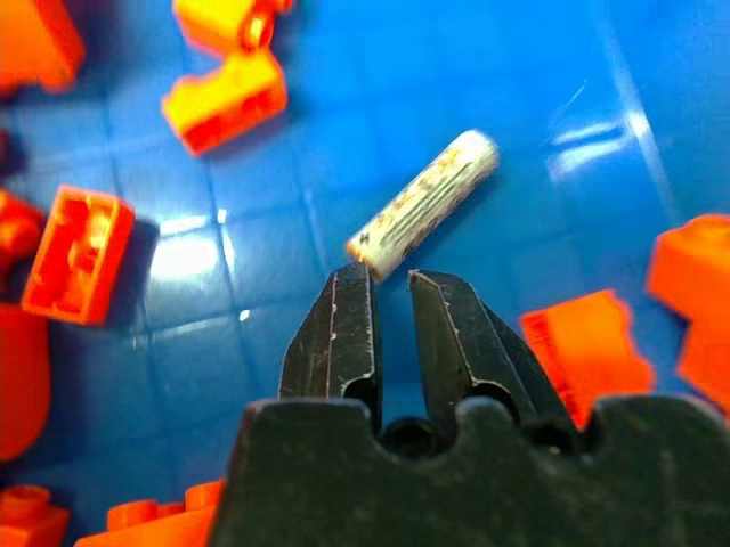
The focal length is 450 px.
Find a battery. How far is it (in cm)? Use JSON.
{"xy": [421, 206], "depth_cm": 11.4}
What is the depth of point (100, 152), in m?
0.123
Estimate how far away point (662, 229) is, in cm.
13.1
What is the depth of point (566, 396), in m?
0.111
